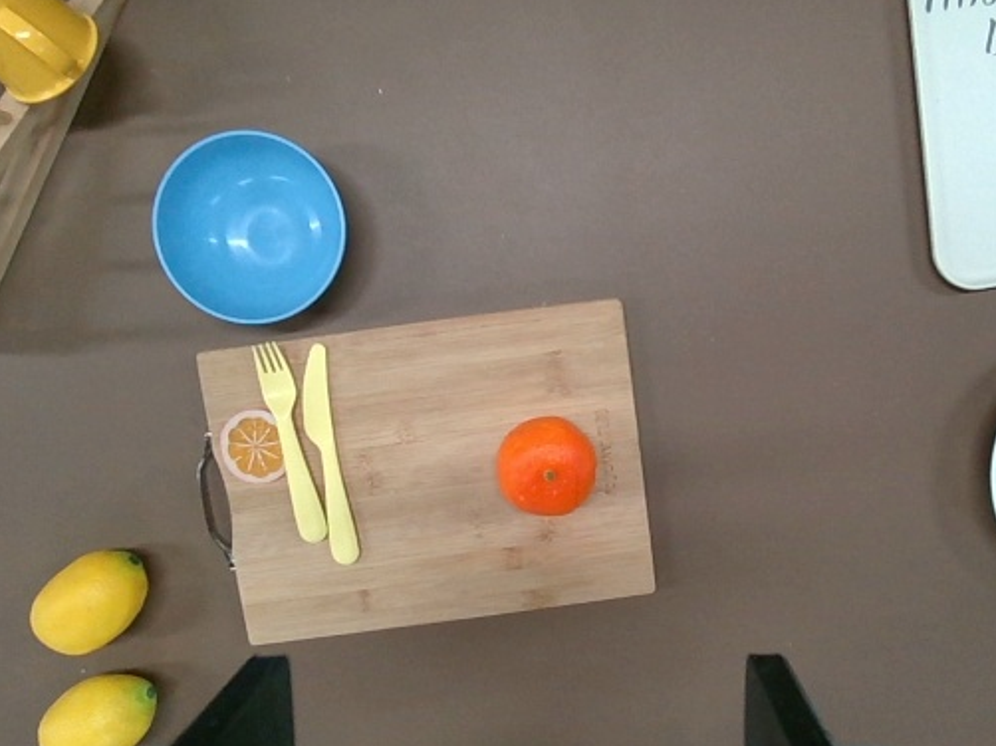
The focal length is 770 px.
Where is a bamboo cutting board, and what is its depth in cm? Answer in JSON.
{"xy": [429, 397], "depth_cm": 59.6}
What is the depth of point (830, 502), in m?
0.628
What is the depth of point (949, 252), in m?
0.608
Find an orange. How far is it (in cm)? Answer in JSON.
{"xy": [548, 463], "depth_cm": 54.7}
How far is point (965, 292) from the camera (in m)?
0.615
